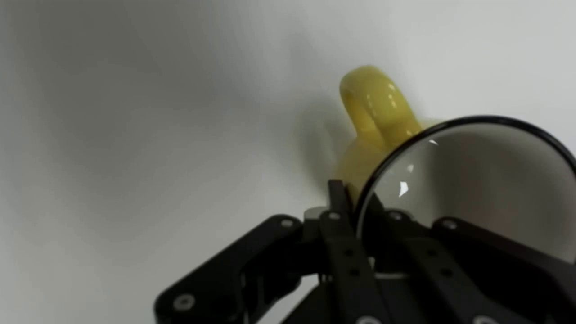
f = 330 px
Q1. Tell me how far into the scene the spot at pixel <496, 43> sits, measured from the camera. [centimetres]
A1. 22.5

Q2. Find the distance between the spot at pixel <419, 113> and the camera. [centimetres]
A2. 22.9

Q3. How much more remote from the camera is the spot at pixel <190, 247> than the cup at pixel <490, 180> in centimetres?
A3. 4.8

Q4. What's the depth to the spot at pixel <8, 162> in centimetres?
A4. 20.3

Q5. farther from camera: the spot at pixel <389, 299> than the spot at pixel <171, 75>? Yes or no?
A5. no

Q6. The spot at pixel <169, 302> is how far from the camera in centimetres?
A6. 8.4

